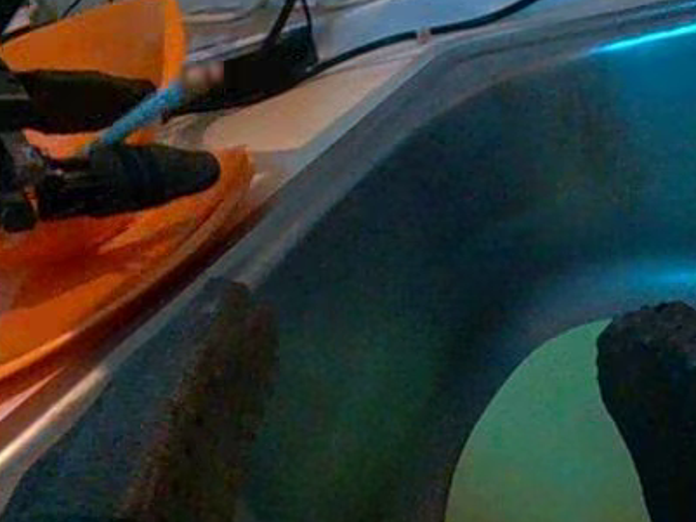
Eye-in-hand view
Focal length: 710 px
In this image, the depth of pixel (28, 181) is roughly 254 millimetres.
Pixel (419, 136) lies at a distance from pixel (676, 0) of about 165 millimetres.
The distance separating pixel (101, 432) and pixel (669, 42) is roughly 380 millimetres.
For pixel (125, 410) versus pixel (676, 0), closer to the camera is pixel (125, 410).
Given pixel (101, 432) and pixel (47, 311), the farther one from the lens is pixel (47, 311).
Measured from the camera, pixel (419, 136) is 377 millimetres away.
